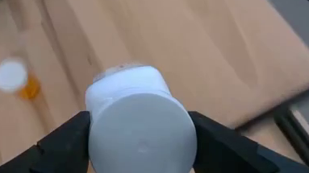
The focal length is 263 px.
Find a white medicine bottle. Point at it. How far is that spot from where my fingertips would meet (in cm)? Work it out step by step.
Where the fingertips would meet: pixel (142, 120), depth ≈ 10.9 cm
White medicine bottle: pixel (140, 131), depth ≈ 9.0 cm
Ahead = object depth - fingertip depth = 9.0 - 10.9 = -1.9 cm
Right of the fingertips ≈ -0.2 cm
Down from the fingertips ≈ 0.1 cm
Distance = √(ahead² + right² + down²) = √((-1.9)² + (-0.2)² + 0.1²) = 1.9 cm
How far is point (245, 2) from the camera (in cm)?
28.6
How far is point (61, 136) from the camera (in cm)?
8.0
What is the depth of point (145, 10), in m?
0.293
